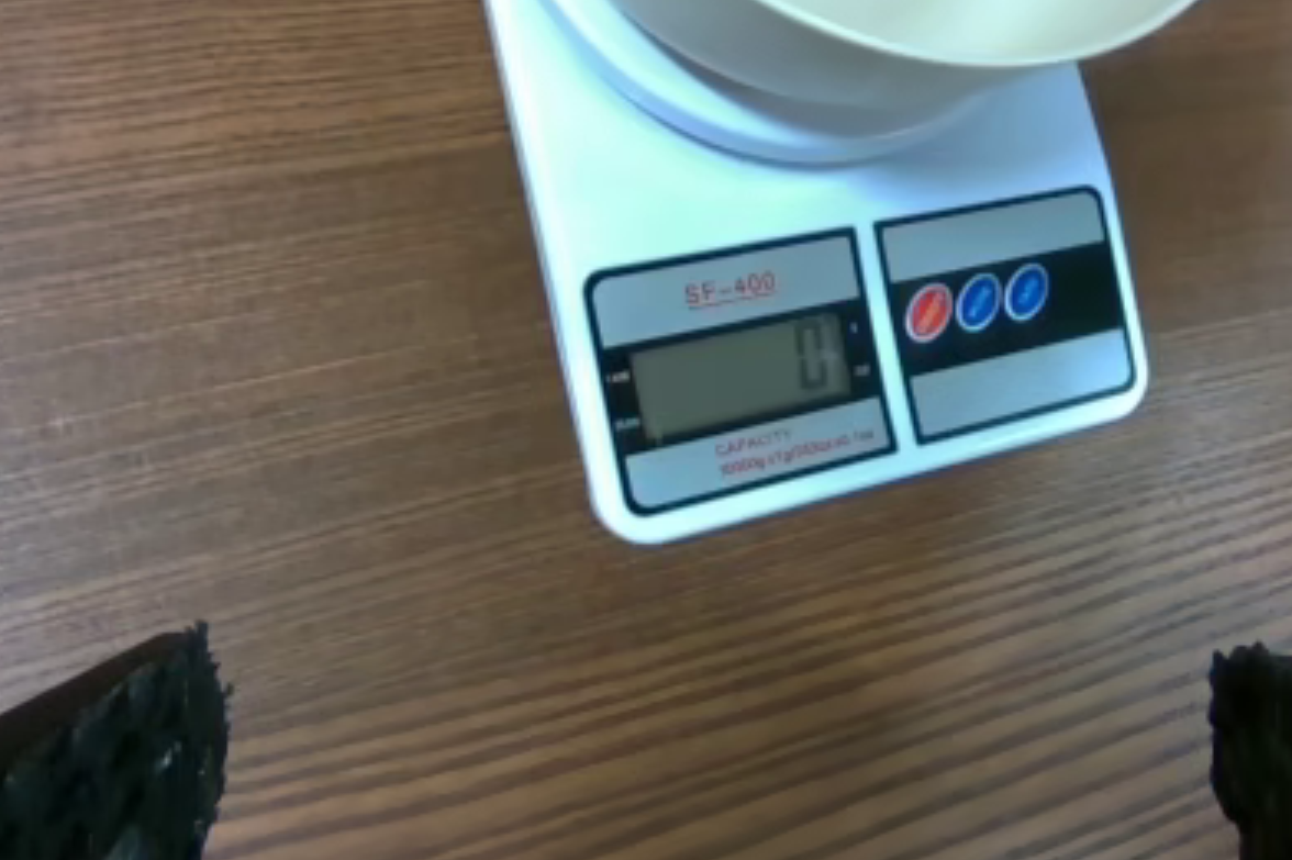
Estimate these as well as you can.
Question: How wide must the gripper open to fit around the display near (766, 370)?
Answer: My estimate is 1.9 cm.

